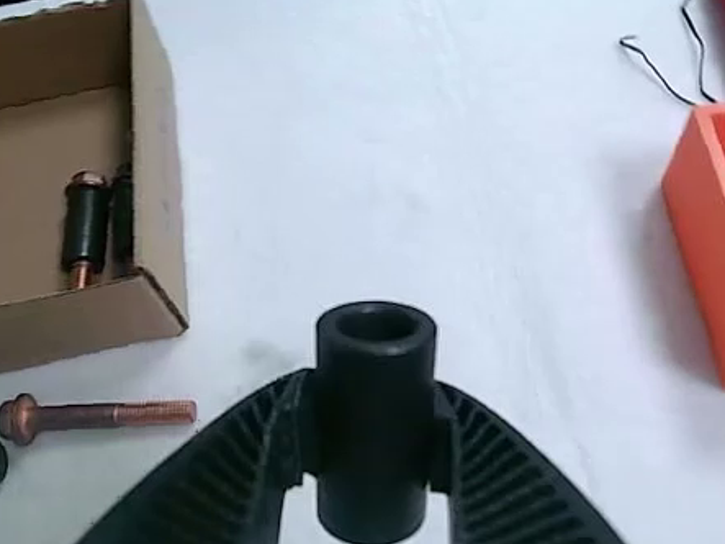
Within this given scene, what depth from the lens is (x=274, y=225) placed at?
33.6 centimetres

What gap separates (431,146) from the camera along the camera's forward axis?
0.347 meters

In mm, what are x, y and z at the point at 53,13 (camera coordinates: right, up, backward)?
(-141, 117, -347)

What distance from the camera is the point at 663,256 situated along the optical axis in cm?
30.3

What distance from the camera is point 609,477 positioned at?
0.262 meters

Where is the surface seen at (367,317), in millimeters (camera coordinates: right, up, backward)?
(1, -8, -138)

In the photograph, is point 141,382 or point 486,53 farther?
point 486,53

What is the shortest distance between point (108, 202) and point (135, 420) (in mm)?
103

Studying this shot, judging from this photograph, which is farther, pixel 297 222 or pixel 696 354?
pixel 297 222

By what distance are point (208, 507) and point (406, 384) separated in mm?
40

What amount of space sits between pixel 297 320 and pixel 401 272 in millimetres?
49

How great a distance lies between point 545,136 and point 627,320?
9.8 cm

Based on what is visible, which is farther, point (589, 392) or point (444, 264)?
point (444, 264)

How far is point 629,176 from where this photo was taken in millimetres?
325

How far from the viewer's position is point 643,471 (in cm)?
26.2

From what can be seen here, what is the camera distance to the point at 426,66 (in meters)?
0.372

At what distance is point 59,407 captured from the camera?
0.971 feet

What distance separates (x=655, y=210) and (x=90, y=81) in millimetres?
279

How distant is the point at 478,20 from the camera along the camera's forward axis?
38.2 cm

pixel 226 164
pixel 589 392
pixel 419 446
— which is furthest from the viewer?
pixel 226 164

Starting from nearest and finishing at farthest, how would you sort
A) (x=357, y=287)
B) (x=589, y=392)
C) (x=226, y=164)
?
(x=589, y=392)
(x=357, y=287)
(x=226, y=164)

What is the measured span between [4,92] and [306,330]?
0.204m

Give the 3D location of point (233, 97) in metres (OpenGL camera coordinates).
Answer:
(-0.065, 0.088, -0.377)
